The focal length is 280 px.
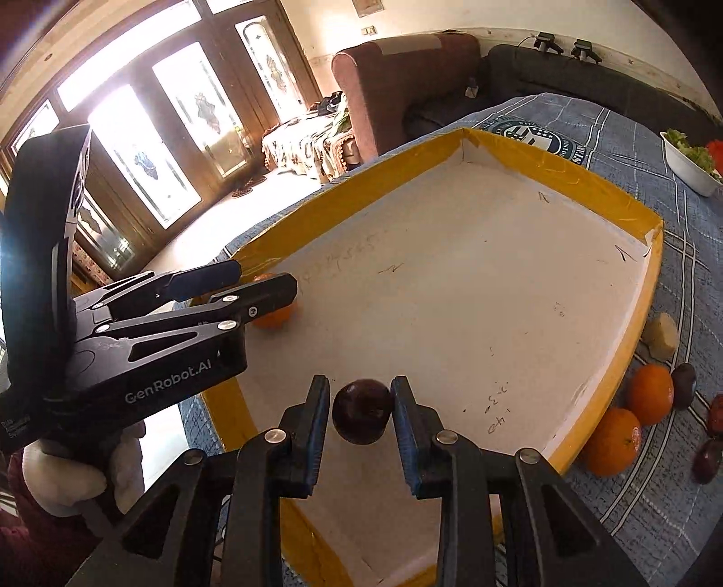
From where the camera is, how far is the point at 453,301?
16.8 centimetres

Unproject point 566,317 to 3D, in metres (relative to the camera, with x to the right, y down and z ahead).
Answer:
(0.130, 0.003, 0.137)

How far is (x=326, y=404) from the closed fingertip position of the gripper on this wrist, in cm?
2.8

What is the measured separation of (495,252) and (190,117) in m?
3.070

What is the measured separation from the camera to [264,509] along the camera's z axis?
0.164 feet

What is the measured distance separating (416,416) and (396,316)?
3.57 inches

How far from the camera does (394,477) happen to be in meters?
0.119

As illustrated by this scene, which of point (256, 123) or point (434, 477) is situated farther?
point (256, 123)

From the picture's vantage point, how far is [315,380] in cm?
11.3

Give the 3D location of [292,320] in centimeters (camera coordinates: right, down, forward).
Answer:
(-4.6, 0.6, 19.4)

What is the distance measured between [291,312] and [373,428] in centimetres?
11.7

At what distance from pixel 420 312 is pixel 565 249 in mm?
129

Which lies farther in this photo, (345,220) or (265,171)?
(265,171)

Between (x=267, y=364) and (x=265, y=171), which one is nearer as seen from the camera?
(x=267, y=364)

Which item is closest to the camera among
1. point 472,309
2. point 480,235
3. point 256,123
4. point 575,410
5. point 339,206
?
point 575,410

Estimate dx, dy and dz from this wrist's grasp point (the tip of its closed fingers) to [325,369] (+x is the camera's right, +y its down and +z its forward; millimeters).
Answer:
(-20, -1, 36)

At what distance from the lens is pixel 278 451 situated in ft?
0.235

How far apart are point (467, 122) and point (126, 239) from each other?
3.170 m

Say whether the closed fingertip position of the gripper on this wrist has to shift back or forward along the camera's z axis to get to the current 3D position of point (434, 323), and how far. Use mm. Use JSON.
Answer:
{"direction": "forward", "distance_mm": 34}

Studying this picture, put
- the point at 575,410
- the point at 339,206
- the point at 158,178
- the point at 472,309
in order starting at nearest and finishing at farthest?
the point at 575,410
the point at 472,309
the point at 339,206
the point at 158,178

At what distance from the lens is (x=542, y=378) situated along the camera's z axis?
0.407ft

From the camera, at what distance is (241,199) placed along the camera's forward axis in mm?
2315

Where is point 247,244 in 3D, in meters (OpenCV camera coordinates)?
(-0.084, -0.051, 0.197)

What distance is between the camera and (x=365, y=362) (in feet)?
0.528

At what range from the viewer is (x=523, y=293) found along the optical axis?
15.7 centimetres

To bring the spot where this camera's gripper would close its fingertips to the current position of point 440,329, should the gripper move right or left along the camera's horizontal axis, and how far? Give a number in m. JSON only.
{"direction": "right", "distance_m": 0.048}

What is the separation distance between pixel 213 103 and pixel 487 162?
301.1cm
